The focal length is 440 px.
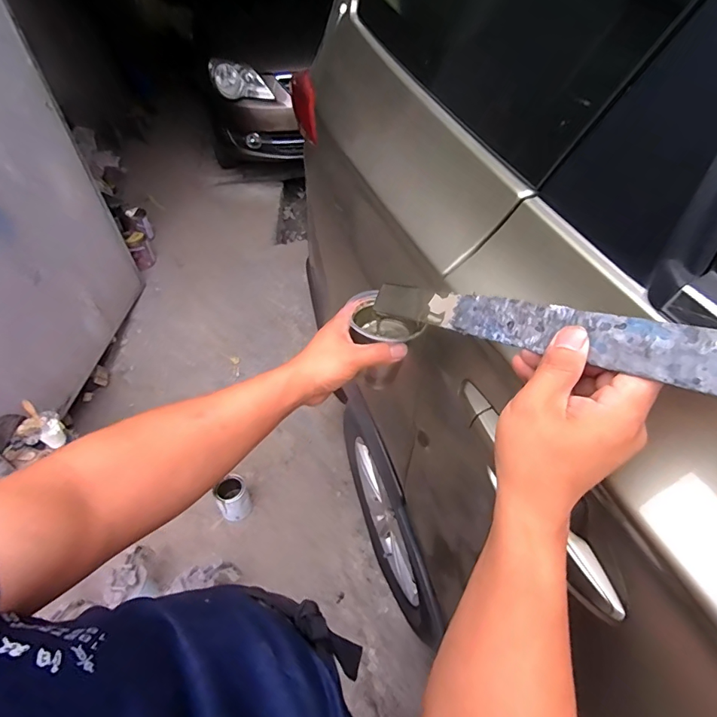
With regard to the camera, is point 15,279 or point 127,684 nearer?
point 127,684

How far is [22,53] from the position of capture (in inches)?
54.45

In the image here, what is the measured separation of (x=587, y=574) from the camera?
1.070 feet

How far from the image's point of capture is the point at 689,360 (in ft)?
0.73

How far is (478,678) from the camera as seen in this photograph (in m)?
0.27

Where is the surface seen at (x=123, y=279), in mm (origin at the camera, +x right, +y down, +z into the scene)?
(-999, -337, 1869)

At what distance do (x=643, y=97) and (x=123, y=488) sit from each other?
1.526 ft

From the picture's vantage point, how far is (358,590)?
4.290ft

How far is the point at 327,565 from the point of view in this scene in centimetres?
136.7

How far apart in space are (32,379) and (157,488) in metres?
1.49

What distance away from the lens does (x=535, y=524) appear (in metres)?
0.26

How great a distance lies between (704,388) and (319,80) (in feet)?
3.23

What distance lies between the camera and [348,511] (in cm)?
148.7

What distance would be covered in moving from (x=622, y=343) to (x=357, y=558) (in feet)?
4.27

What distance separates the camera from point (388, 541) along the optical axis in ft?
4.15

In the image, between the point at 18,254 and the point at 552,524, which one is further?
the point at 18,254

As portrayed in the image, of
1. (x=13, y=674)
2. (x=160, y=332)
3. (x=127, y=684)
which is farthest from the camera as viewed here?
(x=160, y=332)

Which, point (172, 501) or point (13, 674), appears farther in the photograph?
point (172, 501)

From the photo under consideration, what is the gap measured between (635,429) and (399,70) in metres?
0.54

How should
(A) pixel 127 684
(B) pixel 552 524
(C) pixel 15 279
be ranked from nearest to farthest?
(A) pixel 127 684 → (B) pixel 552 524 → (C) pixel 15 279

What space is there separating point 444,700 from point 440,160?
60.5 cm

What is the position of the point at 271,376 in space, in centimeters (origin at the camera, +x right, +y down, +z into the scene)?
(-8.5, 1.8, 43.1)

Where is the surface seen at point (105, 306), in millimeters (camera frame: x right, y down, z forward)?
(-1031, -210, 1797)
